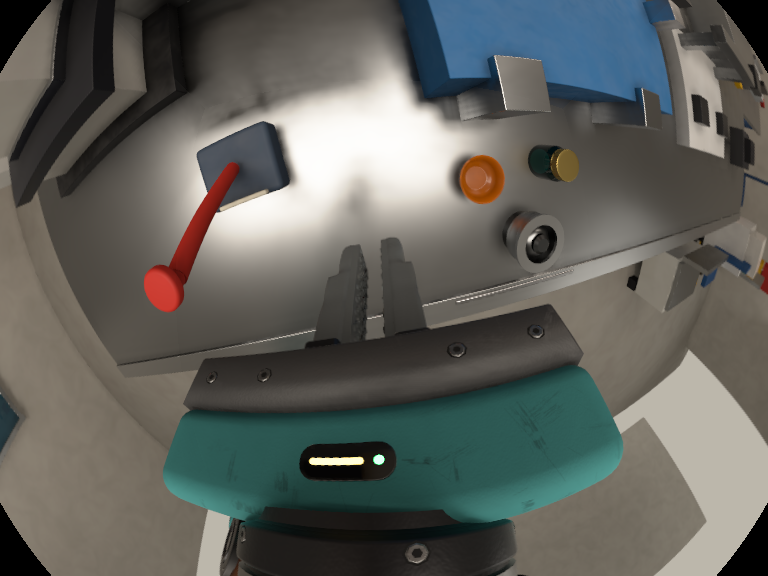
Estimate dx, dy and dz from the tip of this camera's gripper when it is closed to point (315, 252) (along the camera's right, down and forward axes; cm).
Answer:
(-12.6, -5.0, 34.3)

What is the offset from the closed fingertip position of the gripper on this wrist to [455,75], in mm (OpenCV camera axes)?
(96, -250, 99)

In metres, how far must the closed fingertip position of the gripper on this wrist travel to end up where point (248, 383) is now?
0.10

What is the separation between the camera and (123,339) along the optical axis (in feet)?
1.79

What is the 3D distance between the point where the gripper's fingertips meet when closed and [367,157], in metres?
0.34

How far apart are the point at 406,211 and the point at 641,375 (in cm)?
515.0

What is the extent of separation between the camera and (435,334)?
0.212 ft

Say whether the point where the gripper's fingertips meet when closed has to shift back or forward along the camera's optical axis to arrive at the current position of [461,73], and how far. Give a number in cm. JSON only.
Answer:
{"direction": "forward", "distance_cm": 9.8}

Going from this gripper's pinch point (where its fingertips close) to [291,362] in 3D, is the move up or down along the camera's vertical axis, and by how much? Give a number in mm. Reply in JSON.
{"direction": "down", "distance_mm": 38}

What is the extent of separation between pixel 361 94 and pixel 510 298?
1.750 ft

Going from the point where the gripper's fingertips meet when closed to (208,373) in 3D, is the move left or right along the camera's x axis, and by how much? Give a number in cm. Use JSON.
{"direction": "left", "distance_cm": 5.0}

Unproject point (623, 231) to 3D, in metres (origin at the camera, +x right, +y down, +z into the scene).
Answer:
(0.691, -0.163, 0.532)

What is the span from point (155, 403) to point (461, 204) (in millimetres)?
3328

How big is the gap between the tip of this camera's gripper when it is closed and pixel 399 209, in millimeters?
345

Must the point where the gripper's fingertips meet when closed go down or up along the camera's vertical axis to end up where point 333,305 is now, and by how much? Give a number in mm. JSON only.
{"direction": "down", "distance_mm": 25}

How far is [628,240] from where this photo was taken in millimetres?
548

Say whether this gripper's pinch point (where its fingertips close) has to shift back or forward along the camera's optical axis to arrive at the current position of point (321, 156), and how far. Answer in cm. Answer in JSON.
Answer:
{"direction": "forward", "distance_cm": 26.0}

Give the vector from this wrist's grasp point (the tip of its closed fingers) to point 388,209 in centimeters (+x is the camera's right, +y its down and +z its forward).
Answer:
(1.4, -12.5, 31.8)

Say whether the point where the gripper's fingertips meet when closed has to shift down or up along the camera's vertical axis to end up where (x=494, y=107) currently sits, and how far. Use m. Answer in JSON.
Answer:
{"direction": "up", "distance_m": 0.226}

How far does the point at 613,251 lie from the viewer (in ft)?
1.84
